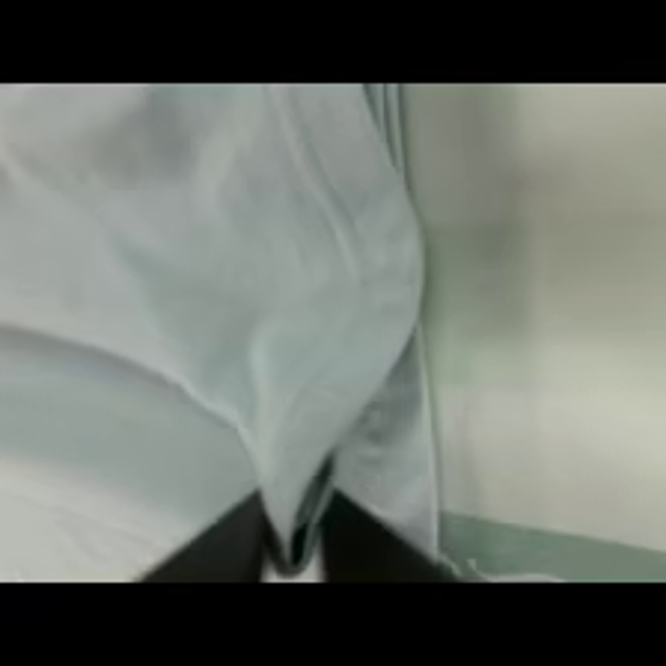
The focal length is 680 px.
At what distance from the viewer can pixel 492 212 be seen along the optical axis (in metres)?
0.16

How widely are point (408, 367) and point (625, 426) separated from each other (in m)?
0.06

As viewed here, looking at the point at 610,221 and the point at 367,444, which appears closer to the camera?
the point at 610,221

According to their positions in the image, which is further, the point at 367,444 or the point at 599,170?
the point at 367,444

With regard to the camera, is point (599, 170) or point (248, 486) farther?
point (248, 486)

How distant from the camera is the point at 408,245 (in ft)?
0.58

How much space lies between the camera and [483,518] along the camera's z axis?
200 mm

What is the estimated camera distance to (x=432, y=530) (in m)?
0.21

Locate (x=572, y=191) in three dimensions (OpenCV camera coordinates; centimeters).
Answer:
(6.2, -3.9, 14.9)

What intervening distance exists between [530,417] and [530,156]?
0.07 metres

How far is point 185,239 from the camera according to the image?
211 mm

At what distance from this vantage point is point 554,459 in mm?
181

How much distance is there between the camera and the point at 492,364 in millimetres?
178

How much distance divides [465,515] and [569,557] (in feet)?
0.10

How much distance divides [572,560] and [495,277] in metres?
0.08

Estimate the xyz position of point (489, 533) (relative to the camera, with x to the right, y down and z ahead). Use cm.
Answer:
(5.9, 4.8, 20.1)

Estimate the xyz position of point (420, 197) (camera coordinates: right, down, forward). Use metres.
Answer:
(0.032, -0.043, 0.168)

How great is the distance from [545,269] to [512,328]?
18 mm

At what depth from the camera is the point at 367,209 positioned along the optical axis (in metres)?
0.18

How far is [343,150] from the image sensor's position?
0.18m

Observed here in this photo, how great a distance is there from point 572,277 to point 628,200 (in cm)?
2.0
